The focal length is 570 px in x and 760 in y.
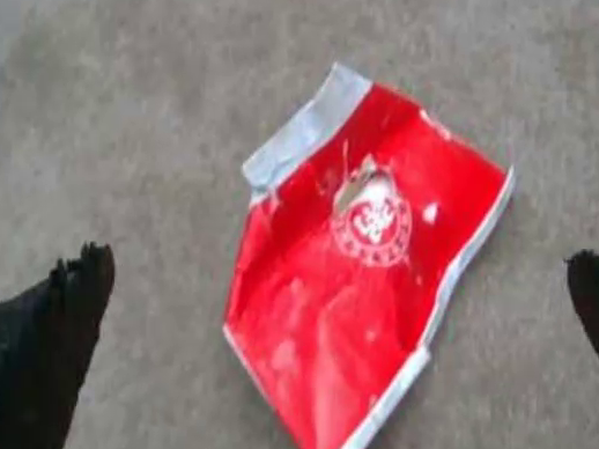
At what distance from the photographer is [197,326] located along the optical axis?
295 mm

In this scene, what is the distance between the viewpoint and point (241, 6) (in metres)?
0.437

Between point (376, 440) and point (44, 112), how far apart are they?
29.5cm

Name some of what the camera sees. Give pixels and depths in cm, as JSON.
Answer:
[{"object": "red-and-white packet", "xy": [355, 274], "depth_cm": 25.0}]

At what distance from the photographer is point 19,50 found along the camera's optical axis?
44.9 cm

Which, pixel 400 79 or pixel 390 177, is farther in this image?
pixel 400 79

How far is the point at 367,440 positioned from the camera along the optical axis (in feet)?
0.743

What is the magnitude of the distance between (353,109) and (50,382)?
0.200m

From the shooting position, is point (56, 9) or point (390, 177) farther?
point (56, 9)

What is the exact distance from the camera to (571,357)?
0.846 feet

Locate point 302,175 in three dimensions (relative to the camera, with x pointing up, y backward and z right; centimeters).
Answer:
(1.6, -25.1, 0.1)

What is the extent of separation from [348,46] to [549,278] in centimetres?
18.5

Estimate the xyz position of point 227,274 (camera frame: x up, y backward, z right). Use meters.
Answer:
(-0.021, -0.309, -0.040)

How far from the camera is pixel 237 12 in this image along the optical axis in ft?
1.425

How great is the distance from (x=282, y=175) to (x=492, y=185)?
0.117 metres

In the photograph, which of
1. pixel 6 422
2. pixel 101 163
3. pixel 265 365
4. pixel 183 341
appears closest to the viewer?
pixel 6 422

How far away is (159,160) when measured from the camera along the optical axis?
363mm

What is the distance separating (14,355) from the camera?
0.279 ft
